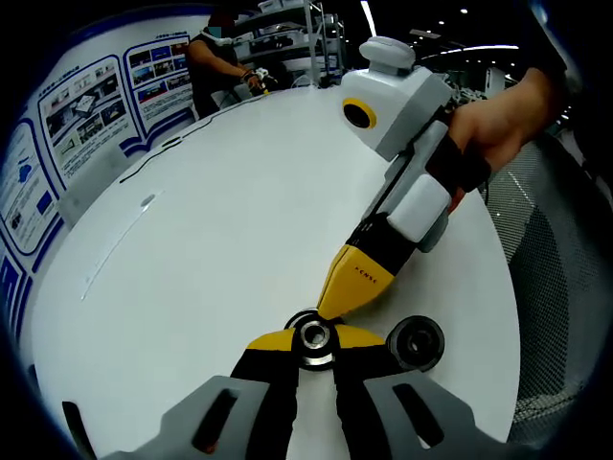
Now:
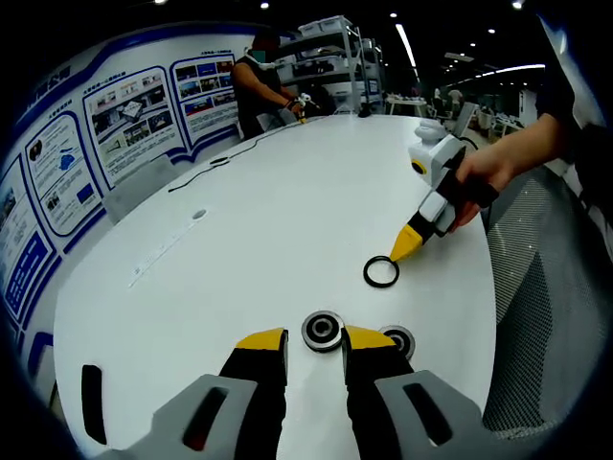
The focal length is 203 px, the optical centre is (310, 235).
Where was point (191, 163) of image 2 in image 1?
[145, 152]
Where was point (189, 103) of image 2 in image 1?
[142, 89]
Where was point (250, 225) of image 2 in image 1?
[202, 205]
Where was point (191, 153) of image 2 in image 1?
[145, 142]
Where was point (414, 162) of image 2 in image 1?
moved
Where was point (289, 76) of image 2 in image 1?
[246, 53]
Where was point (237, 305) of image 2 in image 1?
[192, 311]
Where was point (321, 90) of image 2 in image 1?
[279, 66]
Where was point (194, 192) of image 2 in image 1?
[144, 178]
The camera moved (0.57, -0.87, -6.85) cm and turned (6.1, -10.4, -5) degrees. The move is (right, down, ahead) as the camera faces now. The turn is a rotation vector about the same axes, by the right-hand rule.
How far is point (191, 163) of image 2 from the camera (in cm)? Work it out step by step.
In image 1: (145, 152)
Lens distortion: too large to triangulate
Depth ≈ 192.8 cm
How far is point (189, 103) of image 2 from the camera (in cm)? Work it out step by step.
In image 1: (142, 89)
Lens distortion: too large to triangulate
Depth ≈ 158.3 cm
